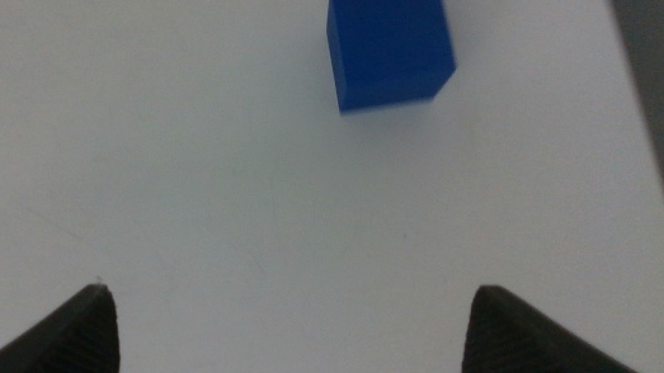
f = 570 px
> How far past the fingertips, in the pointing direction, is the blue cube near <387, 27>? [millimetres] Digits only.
167
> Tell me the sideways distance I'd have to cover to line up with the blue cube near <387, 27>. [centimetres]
right 5.2
